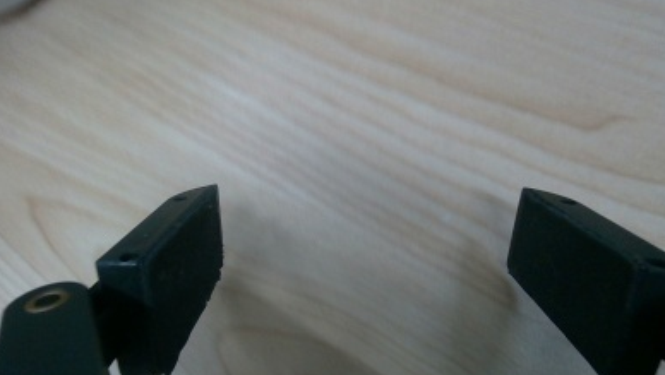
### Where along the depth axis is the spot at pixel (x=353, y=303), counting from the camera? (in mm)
About 107 millimetres.

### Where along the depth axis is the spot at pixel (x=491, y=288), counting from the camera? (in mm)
About 110 millimetres.

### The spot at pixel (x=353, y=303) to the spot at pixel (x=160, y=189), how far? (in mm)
About 72 millimetres.

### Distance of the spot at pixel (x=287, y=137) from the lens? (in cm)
About 13 centimetres.

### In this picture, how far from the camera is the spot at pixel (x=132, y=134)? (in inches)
About 5 inches.

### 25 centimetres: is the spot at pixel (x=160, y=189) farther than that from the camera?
No.

